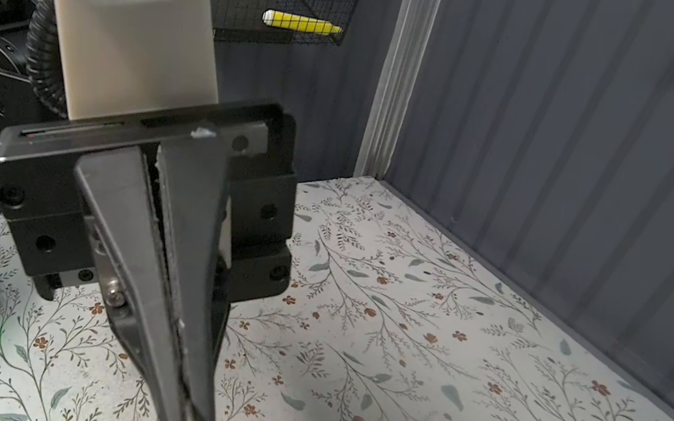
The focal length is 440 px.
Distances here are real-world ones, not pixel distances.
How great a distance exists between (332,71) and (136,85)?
0.74 meters

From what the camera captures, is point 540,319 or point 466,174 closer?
point 540,319

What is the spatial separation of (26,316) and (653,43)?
0.77m

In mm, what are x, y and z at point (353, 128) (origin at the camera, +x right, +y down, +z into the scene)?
(20, -152, 939)

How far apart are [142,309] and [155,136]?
0.06m

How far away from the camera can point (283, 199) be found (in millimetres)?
163

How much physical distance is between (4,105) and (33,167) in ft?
0.39

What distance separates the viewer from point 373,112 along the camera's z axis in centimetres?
93.8

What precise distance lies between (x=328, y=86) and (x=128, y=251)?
2.599 ft

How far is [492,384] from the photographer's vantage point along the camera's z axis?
557 mm

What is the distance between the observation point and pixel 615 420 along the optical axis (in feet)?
1.85

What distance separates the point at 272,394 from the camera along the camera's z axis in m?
0.46

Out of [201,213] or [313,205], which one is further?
[313,205]

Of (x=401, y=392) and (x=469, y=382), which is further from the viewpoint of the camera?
(x=469, y=382)

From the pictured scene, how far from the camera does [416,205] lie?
940 mm

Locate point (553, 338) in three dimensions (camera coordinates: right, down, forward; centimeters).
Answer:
(25.9, 15.6, 65.9)

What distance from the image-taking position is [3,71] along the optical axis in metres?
0.19

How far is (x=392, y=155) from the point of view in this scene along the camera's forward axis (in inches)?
38.67

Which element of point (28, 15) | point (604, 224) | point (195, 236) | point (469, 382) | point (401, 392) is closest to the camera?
point (195, 236)

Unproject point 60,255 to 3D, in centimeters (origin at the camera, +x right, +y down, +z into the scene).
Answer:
(-9.7, 1.4, 13.5)

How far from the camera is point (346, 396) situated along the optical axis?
48.1cm

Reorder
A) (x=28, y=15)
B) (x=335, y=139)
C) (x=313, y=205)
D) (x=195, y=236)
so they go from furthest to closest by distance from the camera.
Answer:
1. (x=335, y=139)
2. (x=313, y=205)
3. (x=28, y=15)
4. (x=195, y=236)

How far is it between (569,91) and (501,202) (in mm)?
168
